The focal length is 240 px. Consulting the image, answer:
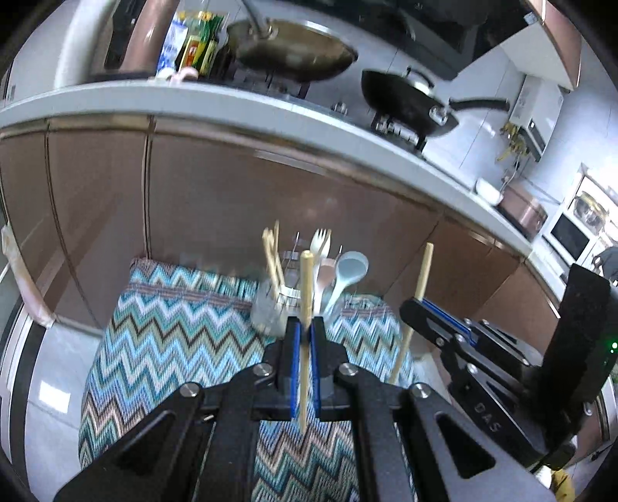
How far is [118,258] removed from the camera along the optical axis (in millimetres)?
390

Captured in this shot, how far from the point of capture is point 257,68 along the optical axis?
0.41 metres

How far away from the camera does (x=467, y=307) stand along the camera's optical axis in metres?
0.77

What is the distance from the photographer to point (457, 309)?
29.96 inches

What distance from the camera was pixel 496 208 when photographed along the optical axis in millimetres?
983

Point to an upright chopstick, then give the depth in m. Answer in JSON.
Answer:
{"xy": [305, 309], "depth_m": 0.120}

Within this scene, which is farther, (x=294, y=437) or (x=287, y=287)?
(x=287, y=287)

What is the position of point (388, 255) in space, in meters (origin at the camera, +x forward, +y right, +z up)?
(0.500, 0.181, 0.009)

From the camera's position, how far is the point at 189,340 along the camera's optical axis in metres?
0.33

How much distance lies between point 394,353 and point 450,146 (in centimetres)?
100.3

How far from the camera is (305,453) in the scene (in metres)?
0.26

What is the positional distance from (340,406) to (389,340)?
18.63 inches

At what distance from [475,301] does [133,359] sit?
1059 millimetres

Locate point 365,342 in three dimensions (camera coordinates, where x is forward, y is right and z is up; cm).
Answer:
(46.4, 12.4, -17.2)

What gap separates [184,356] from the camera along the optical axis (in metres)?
0.31

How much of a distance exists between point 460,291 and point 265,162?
2.383 feet

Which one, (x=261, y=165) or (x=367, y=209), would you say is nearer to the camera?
(x=261, y=165)

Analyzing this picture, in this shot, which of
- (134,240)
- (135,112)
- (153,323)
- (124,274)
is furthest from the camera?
(124,274)
